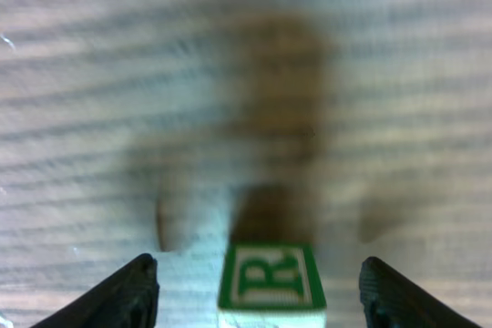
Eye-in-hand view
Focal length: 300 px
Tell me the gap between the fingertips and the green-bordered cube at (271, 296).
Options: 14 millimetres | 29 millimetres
14 millimetres
